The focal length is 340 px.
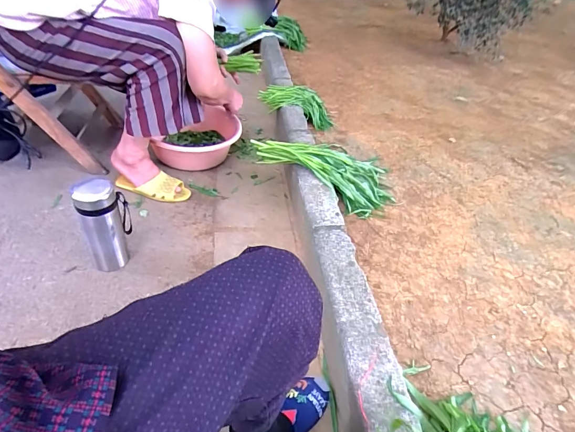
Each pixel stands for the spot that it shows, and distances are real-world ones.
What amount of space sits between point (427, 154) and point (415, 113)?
356mm

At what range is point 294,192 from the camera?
1158 mm

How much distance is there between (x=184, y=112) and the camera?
0.93m

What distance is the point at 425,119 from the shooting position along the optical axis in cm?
158.9

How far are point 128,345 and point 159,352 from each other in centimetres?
2.6

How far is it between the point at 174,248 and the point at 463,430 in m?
0.74

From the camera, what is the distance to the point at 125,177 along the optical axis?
3.396ft

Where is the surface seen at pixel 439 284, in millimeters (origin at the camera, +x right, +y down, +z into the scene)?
(384, 171, 857)

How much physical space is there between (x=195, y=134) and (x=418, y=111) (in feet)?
3.46

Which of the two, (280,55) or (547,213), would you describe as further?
(280,55)

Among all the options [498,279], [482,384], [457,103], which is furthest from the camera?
[457,103]

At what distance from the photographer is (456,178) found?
4.057ft

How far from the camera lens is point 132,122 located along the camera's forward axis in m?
0.94

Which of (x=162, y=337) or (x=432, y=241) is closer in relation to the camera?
(x=162, y=337)

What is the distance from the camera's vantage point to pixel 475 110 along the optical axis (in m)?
1.82

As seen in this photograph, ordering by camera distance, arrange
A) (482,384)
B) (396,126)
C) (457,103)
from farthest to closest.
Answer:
(457,103) → (396,126) → (482,384)

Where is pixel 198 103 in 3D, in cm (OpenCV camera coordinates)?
(-25.1, -31.7, 96.2)

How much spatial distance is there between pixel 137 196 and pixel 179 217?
0.15m

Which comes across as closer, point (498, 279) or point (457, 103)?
point (498, 279)

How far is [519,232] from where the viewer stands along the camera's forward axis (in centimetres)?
103.6

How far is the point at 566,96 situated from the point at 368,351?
2.50m

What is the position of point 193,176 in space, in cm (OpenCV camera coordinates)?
(-31.4, -13.1, 114.3)

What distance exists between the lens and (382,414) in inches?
21.43
